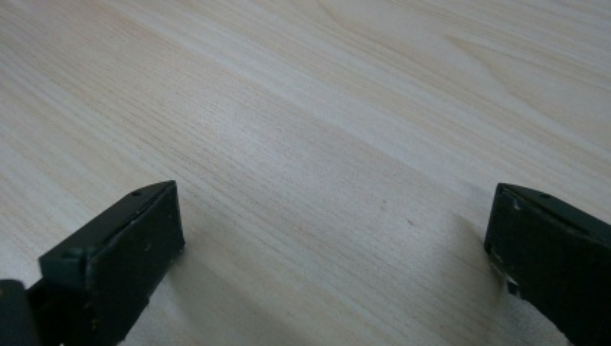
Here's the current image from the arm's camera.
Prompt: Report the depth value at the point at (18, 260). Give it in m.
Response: about 0.114 m

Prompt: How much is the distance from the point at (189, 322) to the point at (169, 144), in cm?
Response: about 7.1 cm

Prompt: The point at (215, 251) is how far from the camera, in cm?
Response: about 11.4 cm

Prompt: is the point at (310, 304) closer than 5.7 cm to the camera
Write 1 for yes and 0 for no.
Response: 0

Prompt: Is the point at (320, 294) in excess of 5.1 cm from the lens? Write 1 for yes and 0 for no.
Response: 1

